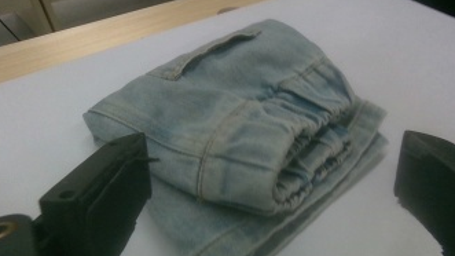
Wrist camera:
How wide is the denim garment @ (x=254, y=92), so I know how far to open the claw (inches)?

6.1 inches

